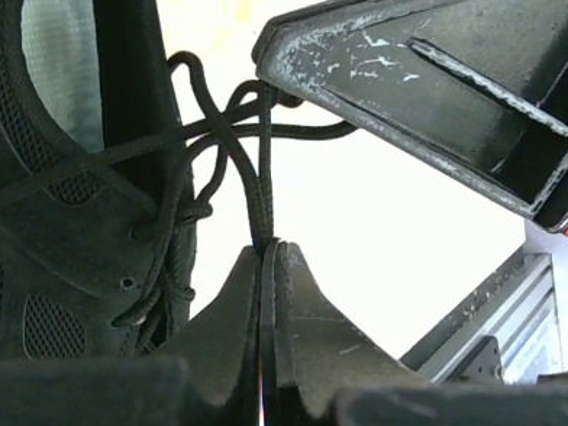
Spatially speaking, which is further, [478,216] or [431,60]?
[478,216]

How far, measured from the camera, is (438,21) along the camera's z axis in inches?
5.87

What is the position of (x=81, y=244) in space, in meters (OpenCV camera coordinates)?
(-0.057, 0.009, 0.178)

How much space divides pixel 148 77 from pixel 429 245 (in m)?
0.390

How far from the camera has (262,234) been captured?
0.473 feet

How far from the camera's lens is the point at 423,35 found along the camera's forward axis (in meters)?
0.150

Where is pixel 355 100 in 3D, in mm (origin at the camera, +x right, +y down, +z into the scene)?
(18, -28, 153)

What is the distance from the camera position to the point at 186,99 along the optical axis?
331mm

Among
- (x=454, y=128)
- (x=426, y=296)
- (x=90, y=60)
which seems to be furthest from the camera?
(x=426, y=296)

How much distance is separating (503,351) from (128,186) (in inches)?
22.82

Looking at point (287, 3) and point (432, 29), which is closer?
point (432, 29)

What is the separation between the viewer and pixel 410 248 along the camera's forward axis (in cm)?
52.2

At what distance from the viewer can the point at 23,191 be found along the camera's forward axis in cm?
17.1

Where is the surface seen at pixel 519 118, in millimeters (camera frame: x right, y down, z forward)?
(63, -25, 166)

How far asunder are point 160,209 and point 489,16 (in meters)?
0.103

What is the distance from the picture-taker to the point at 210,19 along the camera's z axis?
0.344 metres

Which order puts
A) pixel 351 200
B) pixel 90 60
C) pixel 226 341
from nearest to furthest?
1. pixel 226 341
2. pixel 90 60
3. pixel 351 200

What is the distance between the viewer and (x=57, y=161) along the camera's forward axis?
172mm

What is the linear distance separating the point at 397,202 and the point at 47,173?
1.212ft

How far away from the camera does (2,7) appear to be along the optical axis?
0.160m

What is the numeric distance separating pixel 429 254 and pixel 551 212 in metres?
0.393

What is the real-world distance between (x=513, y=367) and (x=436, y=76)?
0.611 m

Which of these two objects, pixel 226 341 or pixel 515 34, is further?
pixel 515 34
